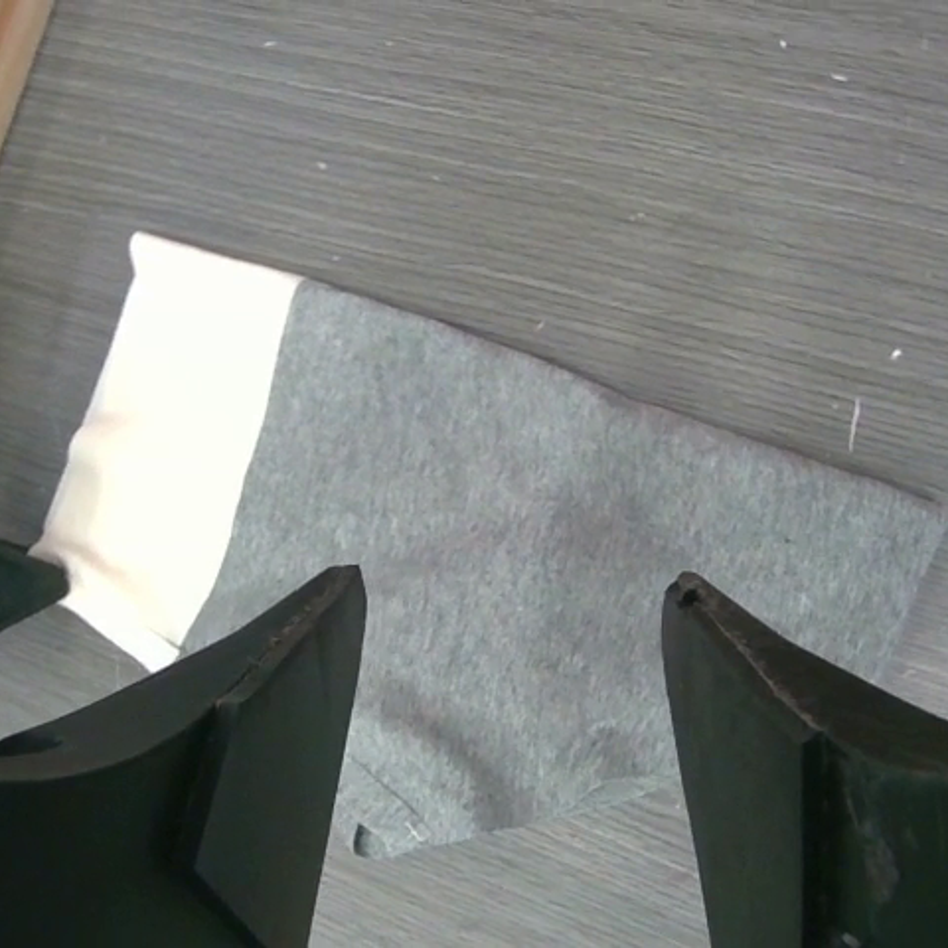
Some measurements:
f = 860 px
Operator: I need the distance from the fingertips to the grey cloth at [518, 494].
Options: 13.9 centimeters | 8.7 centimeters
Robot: 13.9 centimeters
